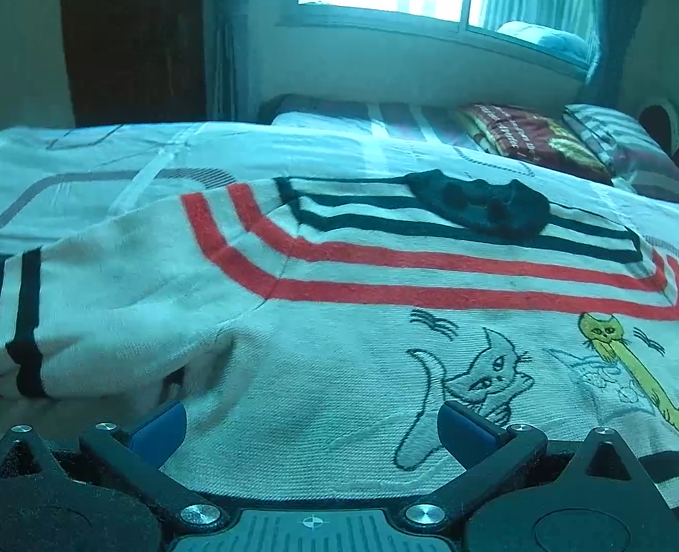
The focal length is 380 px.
depth from camera for the spot at pixel (513, 476)
[m]
Answer:
Approx. 0.074 m
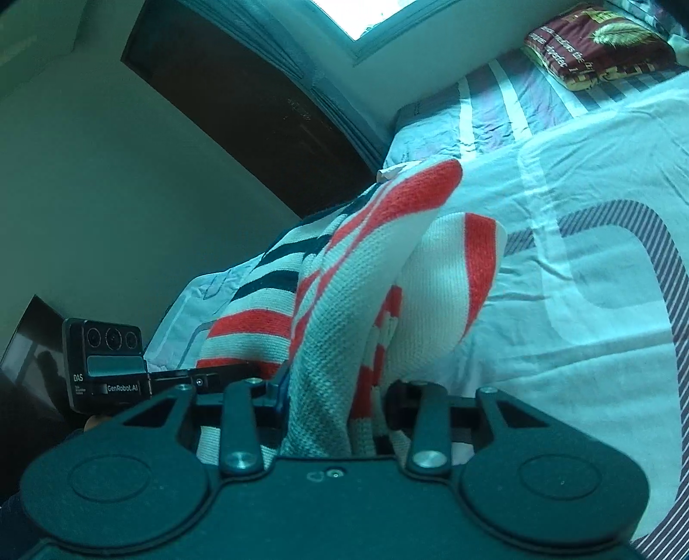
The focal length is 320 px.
depth from camera for the spot at pixel (429, 129)
[m]
Answer:
Approx. 1.188 m
